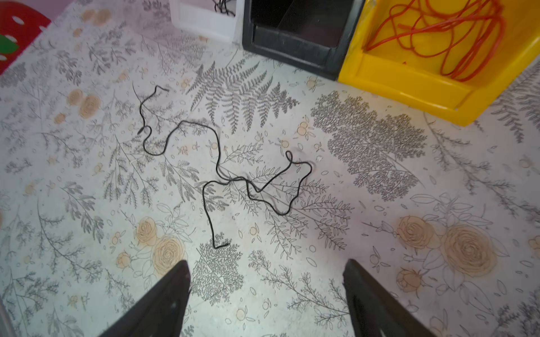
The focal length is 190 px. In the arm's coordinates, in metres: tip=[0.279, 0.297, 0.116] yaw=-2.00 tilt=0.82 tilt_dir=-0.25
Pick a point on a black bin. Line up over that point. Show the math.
Black bin: at (291, 20)
Going straight down, the gripper lands at: (283, 253)
Error right in the image ≈ 0.021 m
Error up in the image ≈ 0.280 m
Image right, in the arm's axes = (cos(yaw), sin(yaw)) = (cos(-2.00), sin(-2.00)) = (-0.416, -0.909)
Image up, in the arm's axes = (-sin(yaw), cos(yaw)) = (0.909, -0.416)
Move = error right × image right + error up × image up = 0.021 × (-0.416, -0.909) + 0.280 × (0.909, -0.416) = (0.246, -0.136) m
Goal = tip + move = (0.279, 0.297) + (0.246, -0.136) = (0.525, 0.161) m
Length of the move = √(0.246² + (-0.136)²) = 0.281 m
Already lined up (within 0.02 m)? 0.281 ≥ 0.02, so no
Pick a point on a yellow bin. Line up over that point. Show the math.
Yellow bin: at (387, 70)
Going straight down, the gripper lands at: (283, 253)
Error right in the image ≈ 0.105 m
Error up in the image ≈ 0.150 m
Image right, in the arm's axes = (cos(yaw), sin(yaw)) = (cos(-2.00), sin(-2.00)) = (-0.416, -0.909)
Image up, in the arm's axes = (-sin(yaw), cos(yaw)) = (0.909, -0.416)
Move = error right × image right + error up × image up = 0.105 × (-0.416, -0.909) + 0.150 × (0.909, -0.416) = (0.093, -0.158) m
Goal = tip + move = (0.279, 0.297) + (0.093, -0.158) = (0.372, 0.139) m
Length of the move = √(0.093² + (-0.158)²) = 0.183 m
Already lined up (within 0.02 m)? 0.183 ≥ 0.02, so no
